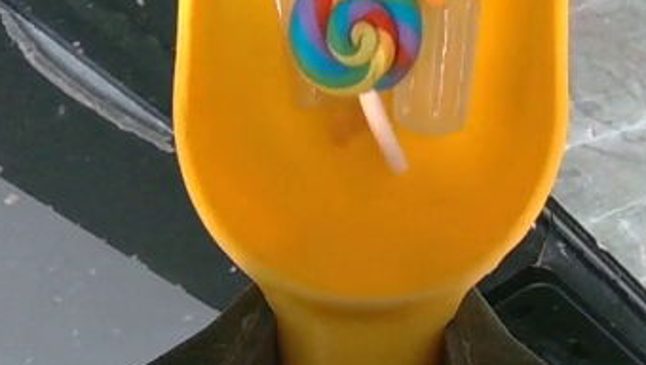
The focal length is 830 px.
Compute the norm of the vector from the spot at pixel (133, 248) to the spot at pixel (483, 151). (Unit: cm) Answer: 20.2
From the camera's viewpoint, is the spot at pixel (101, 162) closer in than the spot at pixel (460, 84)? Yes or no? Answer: no
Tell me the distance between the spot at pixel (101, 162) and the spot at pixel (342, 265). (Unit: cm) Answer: 17.9
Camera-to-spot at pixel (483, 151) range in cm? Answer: 12.2
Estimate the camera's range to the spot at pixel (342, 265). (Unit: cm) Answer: 11.4
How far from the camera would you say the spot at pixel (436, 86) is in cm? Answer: 12.6
